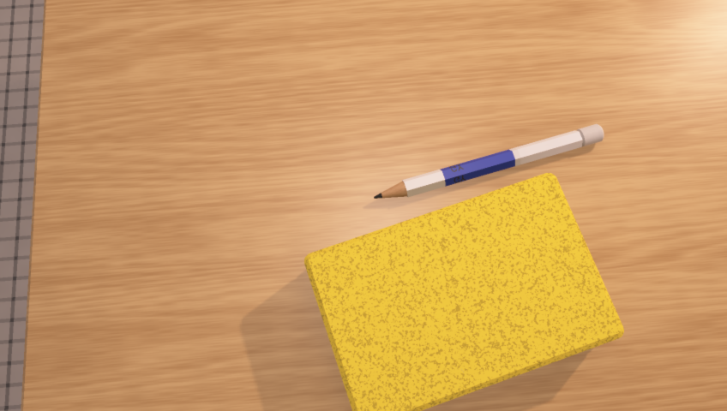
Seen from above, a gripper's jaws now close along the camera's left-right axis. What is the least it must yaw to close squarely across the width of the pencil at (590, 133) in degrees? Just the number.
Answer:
74
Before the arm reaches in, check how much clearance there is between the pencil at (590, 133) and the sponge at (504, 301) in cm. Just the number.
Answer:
1.2
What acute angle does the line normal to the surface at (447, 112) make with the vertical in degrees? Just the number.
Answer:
0
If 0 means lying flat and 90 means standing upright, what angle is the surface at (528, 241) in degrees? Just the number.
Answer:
0
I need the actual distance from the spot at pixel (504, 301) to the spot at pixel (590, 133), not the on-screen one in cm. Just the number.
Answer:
9.2
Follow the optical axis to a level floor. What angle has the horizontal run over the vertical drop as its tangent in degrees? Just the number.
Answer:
15
